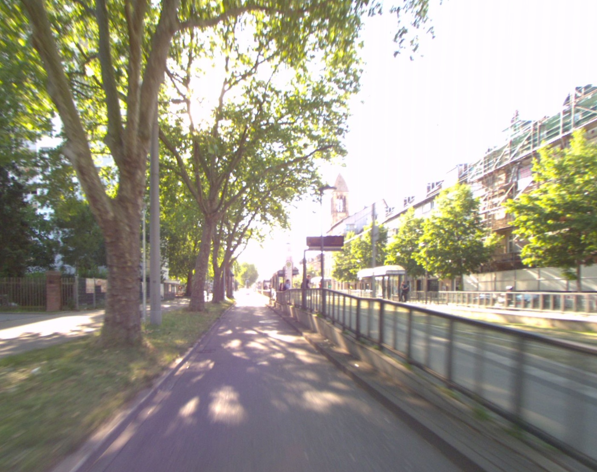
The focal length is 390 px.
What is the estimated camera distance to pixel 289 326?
655 inches

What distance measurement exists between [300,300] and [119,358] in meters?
11.3

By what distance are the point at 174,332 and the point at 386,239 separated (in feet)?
208

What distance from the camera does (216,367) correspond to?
326 inches

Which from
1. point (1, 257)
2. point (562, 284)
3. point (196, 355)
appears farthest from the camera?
point (562, 284)

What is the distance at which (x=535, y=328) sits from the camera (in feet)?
50.8

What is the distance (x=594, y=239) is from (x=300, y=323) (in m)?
22.7

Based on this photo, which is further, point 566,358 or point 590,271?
point 590,271

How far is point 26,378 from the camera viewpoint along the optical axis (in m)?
5.60

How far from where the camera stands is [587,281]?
32456 millimetres

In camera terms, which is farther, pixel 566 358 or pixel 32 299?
pixel 32 299

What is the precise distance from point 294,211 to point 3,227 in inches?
1321

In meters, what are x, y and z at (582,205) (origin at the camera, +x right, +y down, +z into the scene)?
(18.78, -1.67, 29.79)

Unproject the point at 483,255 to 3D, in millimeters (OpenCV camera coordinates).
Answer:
(18851, 2448, 43736)

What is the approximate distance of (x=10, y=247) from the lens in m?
20.6

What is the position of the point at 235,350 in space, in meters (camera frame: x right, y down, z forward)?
(-1.89, 3.33, 10.80)

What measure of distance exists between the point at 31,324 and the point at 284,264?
17704 millimetres

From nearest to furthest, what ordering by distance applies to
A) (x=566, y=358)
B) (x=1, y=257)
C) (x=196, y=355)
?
(x=566, y=358) → (x=196, y=355) → (x=1, y=257)

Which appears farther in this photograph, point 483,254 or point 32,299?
point 483,254

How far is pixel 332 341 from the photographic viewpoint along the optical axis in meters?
10.2

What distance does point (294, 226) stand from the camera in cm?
4932

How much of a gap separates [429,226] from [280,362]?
4215cm

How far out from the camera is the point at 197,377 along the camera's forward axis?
23.9ft
